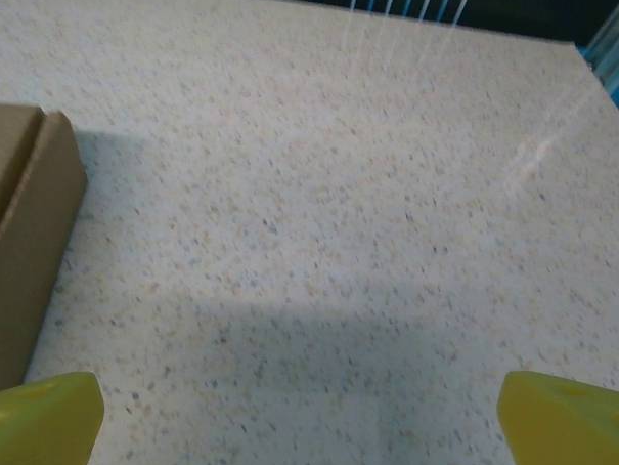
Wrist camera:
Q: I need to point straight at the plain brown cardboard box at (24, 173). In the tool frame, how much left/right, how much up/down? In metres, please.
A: left by 0.115, then up by 0.025
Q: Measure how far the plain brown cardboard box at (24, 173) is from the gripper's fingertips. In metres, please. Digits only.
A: 0.150
